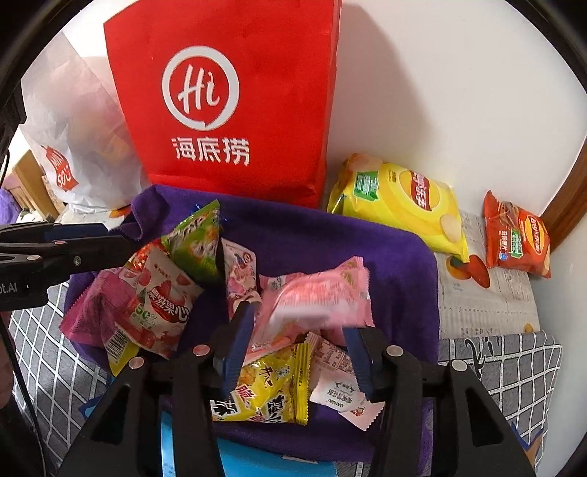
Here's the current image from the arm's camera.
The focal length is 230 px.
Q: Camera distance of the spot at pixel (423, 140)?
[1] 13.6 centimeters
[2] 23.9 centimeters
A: 2
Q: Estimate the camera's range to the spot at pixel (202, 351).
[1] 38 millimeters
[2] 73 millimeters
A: 2
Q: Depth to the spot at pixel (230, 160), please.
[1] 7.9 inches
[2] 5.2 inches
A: 1
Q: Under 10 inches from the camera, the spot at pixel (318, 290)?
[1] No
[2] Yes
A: 2
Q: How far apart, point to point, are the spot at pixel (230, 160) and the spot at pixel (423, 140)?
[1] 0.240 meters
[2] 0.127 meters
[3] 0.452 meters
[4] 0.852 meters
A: 1
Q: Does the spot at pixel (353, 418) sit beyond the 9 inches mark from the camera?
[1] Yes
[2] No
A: 2
